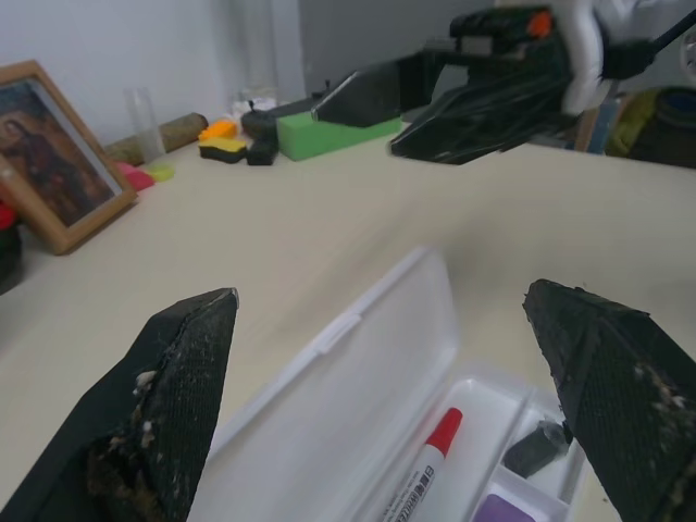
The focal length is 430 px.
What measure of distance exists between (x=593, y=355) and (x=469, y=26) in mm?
193

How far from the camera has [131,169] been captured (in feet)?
1.937

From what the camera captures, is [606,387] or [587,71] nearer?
[606,387]

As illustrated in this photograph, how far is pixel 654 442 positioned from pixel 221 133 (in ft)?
2.371

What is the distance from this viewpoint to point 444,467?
0.240m

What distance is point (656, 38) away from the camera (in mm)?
191

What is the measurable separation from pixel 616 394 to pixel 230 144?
0.655 m

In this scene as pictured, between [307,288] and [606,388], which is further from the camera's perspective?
[307,288]

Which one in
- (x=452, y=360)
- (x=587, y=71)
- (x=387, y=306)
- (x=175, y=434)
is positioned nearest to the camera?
(x=175, y=434)

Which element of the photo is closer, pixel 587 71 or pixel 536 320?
pixel 536 320

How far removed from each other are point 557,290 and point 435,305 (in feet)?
0.603

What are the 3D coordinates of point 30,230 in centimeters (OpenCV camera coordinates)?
(-33.6, -3.5, 45.2)

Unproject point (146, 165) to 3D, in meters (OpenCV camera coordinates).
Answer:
(-0.284, -0.136, 0.604)

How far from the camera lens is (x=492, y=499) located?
0.223 meters

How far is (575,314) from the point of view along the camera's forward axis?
0.081m

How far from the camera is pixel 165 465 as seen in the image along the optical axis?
63mm

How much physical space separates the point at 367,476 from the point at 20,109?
19.92 inches

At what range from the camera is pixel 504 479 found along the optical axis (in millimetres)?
234

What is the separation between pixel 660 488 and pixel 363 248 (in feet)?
1.224

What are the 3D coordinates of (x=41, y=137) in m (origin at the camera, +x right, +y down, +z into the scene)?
(-0.336, -0.137, 0.468)

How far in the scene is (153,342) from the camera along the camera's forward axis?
0.230 feet

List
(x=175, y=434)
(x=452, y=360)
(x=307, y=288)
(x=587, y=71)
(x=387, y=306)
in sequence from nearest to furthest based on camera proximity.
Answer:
(x=175, y=434)
(x=587, y=71)
(x=387, y=306)
(x=452, y=360)
(x=307, y=288)

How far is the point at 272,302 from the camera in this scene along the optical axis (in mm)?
367
